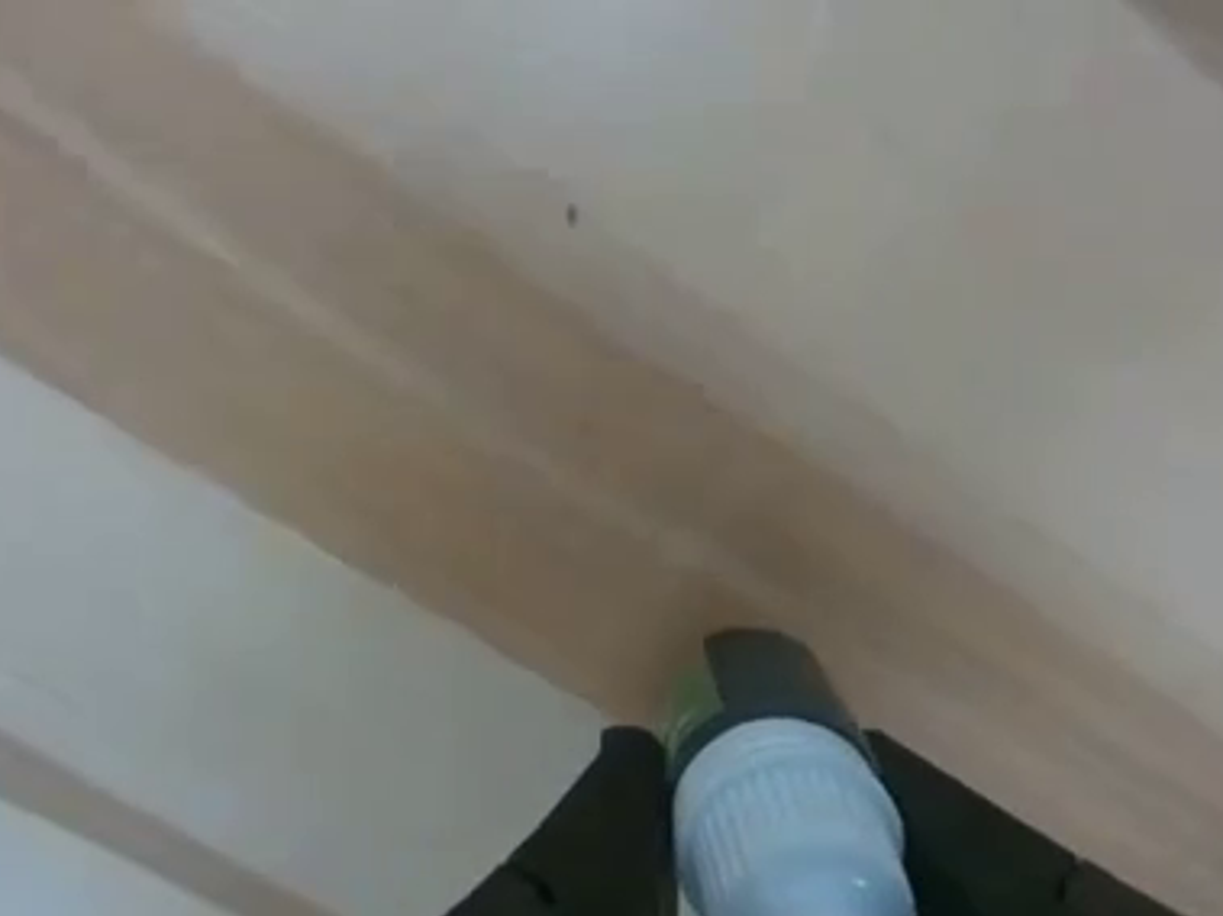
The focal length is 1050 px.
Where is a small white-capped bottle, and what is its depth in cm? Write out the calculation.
Location: (792, 856)
Edges: (680, 857), (899, 818)
Apparent span = sqrt((899 - 680)**2 + (857 - 818)**2) = 222 px
Real span ~ 1.7 cm
Depth = focal length * real span / apparent span = 1050 * 1.7 / 222 = 8.0 cm
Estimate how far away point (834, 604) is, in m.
0.118
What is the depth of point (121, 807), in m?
0.118
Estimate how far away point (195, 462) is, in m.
0.109
